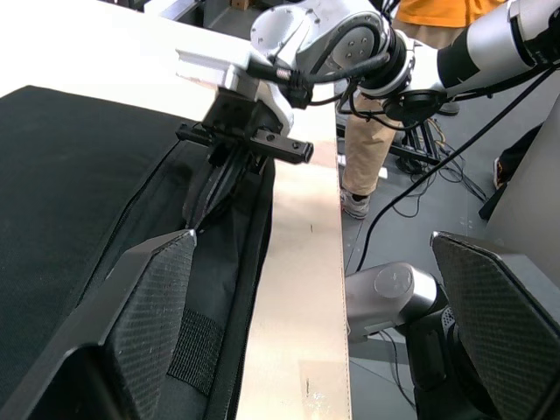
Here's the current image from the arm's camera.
Input: Which is nearer in depth, point [302, 286] or point [531, 386]?
Output: Point [531, 386]
Input: Now determine: point [83, 178] or point [437, 366], which is farther from the camera?
Output: Point [437, 366]
Input: How far does point [273, 332] lie from the point of view of this shot?
Output: 26 centimeters
Input: Point [543, 401] closer than 3.9 centimeters to the lens? True or false?
Output: False
